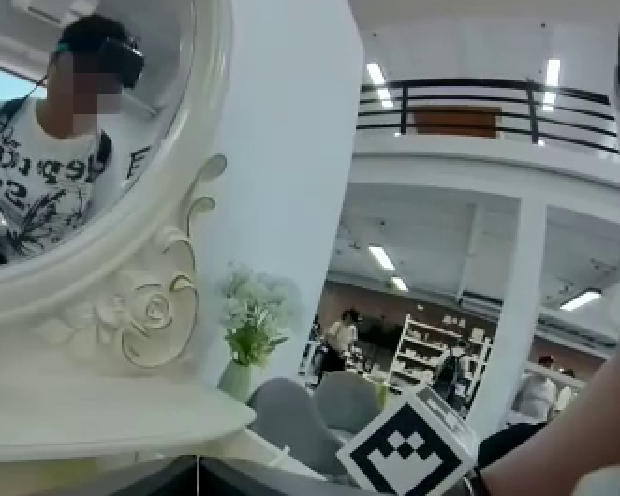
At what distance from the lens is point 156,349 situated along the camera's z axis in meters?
0.307

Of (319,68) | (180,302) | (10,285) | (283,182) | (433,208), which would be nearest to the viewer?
(10,285)

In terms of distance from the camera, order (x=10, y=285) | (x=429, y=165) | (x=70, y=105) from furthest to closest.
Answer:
(x=429, y=165) → (x=70, y=105) → (x=10, y=285)

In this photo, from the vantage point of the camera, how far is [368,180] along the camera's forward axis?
3210 millimetres

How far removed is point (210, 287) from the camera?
1.339 ft

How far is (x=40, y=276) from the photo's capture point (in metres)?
0.177

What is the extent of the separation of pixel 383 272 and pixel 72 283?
5.336 m

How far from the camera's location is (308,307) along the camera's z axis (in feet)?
2.786

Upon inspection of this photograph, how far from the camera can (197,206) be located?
0.354 metres

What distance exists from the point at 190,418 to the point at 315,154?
0.681 m

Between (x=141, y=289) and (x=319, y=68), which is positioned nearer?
(x=141, y=289)

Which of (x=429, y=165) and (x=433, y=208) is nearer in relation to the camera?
(x=429, y=165)

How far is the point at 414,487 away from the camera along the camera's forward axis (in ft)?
0.460

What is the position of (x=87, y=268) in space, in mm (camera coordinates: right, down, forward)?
(-213, 10, 220)

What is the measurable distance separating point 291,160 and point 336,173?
30.0cm

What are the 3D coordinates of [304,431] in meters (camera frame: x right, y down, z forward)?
(0.016, 0.519, 0.727)

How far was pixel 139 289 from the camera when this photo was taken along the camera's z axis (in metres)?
0.278

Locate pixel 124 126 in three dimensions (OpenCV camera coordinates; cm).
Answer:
(-20.1, -15.7, 28.6)

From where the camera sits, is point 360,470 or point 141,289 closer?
point 360,470

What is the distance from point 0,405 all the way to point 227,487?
23.4 centimetres

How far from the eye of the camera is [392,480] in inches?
5.76

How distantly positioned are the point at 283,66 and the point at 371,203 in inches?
133.30

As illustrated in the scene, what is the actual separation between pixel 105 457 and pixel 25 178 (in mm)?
295
